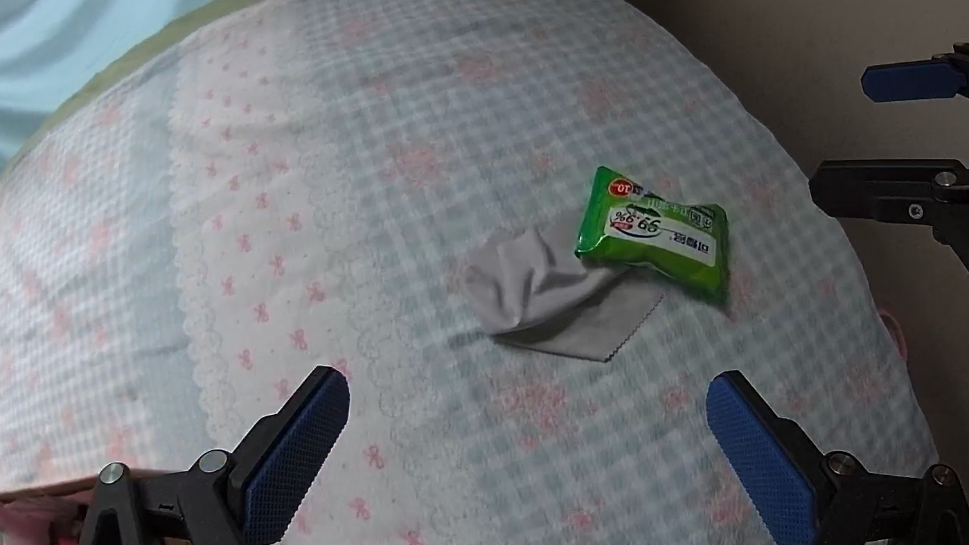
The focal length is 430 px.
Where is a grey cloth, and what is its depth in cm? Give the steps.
Pixel: (530, 293)
Endpoints: (492, 234), (618, 348)
Span in the image = √((618 - 492)² + (348 - 234)²) = 170 px
True span ≈ 11.6 cm
Distance = focal length × true span / span in the image = 430 × 11.6 / 170 = 29.3 cm
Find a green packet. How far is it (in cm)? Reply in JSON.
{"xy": [631, 225], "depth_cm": 27.7}
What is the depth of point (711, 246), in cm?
27.6
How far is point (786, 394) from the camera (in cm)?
26.1
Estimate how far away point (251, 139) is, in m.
0.321
